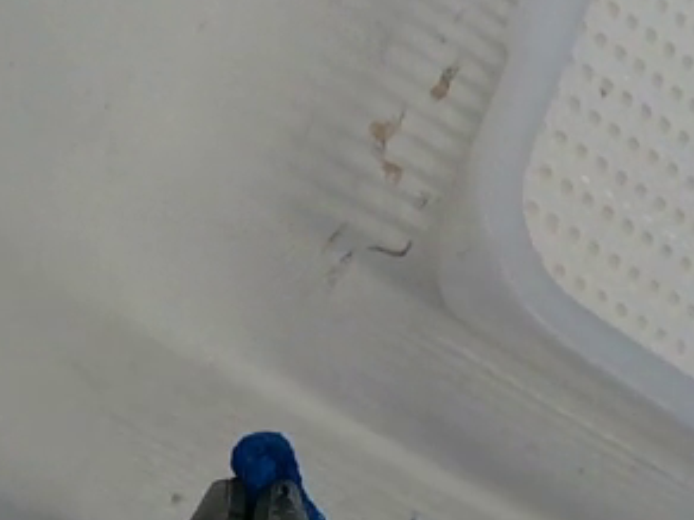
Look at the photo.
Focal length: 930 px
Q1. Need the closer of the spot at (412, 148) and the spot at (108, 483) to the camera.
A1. the spot at (108, 483)

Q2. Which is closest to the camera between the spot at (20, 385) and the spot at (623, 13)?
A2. the spot at (20, 385)

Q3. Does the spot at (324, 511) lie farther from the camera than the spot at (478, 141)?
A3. yes

